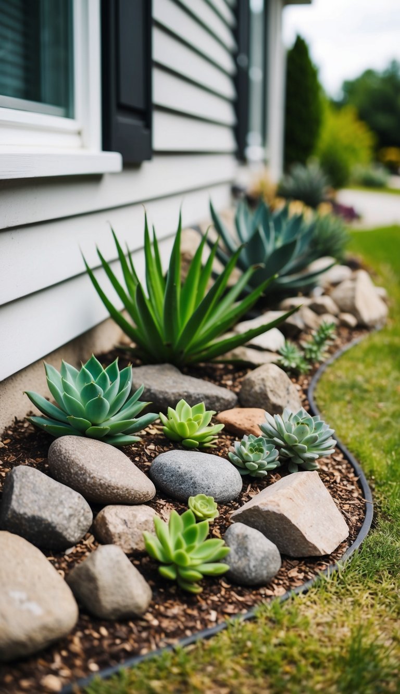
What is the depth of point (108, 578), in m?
1.685
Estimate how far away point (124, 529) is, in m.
1.955
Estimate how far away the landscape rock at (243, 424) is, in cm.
268.6
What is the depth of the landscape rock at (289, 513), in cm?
206.2
